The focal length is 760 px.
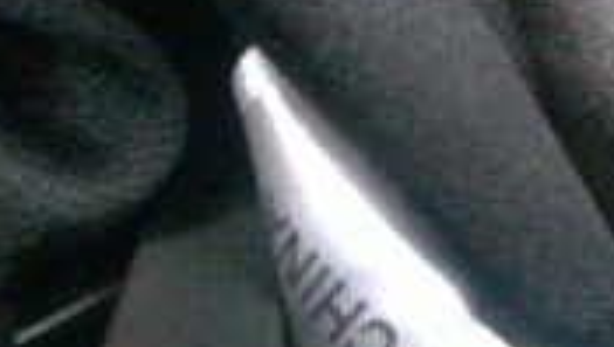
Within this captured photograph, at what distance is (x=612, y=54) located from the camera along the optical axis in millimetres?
63

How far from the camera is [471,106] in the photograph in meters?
0.061

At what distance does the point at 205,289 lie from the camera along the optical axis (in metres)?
0.070

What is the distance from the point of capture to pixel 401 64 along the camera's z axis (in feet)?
0.197

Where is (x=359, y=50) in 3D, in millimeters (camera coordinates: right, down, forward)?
(4, -10, 60)

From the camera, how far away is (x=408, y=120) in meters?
0.060

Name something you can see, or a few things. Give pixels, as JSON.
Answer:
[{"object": "white care label", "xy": [387, 338]}]

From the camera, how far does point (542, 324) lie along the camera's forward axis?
63 millimetres

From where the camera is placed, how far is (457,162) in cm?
6.1

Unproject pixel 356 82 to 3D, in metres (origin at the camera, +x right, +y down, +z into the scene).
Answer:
(0.004, -0.007, 0.060)

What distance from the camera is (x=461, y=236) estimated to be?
0.205 feet
